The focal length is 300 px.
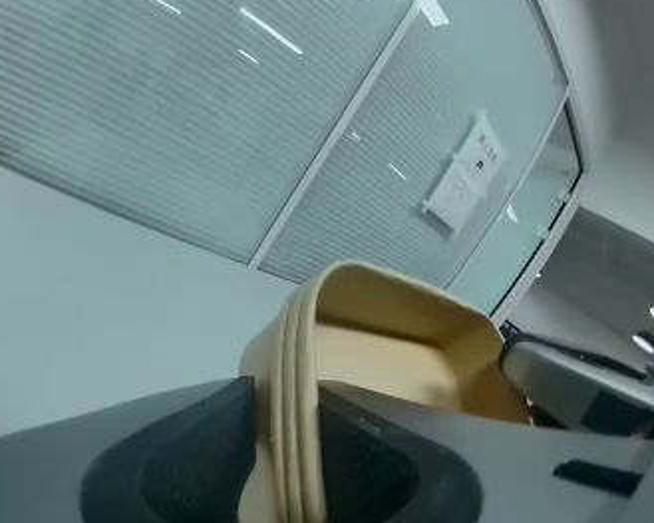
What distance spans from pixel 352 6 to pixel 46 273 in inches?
38.95

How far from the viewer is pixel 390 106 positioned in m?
0.920

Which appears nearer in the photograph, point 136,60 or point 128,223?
point 136,60

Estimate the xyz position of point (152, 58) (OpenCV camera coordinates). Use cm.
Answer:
(-39.3, -47.8, 53.1)

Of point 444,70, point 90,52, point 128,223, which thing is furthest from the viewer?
point 444,70

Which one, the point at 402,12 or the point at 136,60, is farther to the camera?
the point at 402,12

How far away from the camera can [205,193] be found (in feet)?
2.525

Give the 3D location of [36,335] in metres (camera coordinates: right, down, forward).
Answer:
(-0.376, 0.108, 0.281)

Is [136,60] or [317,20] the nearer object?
[136,60]

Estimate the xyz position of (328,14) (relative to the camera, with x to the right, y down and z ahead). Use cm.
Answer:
(3.3, -67.2, 67.8)

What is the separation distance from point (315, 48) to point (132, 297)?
0.774 meters

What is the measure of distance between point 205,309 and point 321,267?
1.878 feet

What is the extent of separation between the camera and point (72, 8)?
14.79 inches

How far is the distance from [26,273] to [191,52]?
0.606 meters

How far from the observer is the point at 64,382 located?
0.269 meters

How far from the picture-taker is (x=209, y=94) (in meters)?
0.644

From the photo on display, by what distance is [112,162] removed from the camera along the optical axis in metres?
0.600

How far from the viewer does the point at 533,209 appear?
1.789 m

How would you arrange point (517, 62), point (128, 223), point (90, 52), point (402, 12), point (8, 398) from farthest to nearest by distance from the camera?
point (517, 62), point (402, 12), point (128, 223), point (90, 52), point (8, 398)

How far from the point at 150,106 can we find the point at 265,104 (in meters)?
0.302

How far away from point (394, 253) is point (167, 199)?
0.913 meters

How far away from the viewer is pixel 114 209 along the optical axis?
655mm

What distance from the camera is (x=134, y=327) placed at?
0.425m
